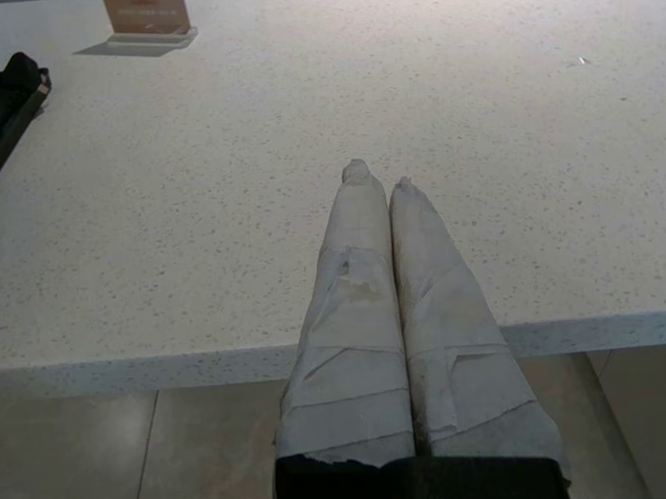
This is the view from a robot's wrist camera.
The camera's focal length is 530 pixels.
Verify: point (654, 116) has smaller depth from the camera than point (154, 472).
yes
Measure the straight-line distance from point (585, 33) to point (441, 24). I need it in cm. Roughly is fine. Number only.
15
Point (45, 426) and point (654, 116): distance (cm)? Roughly is fine. Number only.
132
is point (45, 426) more distant from the lens than point (441, 24)
yes
